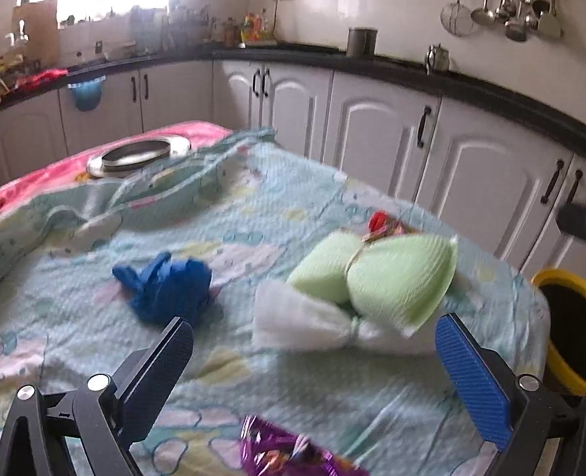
The crumpled blue glove at (166, 290) or the purple foil wrapper at (301, 460), which one's closer?
[A] the crumpled blue glove [B] the purple foil wrapper
B

Tell which is farther away: the spot at (331, 401) or the spot at (83, 211).
[A] the spot at (83, 211) [B] the spot at (331, 401)
A

Between the spot at (174, 18) and the pale blue cartoon-print cloth at (69, 368), which is nearer the lens?
[A] the pale blue cartoon-print cloth at (69, 368) [B] the spot at (174, 18)
A

Need to know the nearer one: the spot at (302, 400) or the spot at (500, 257).
[A] the spot at (302, 400) [B] the spot at (500, 257)
A

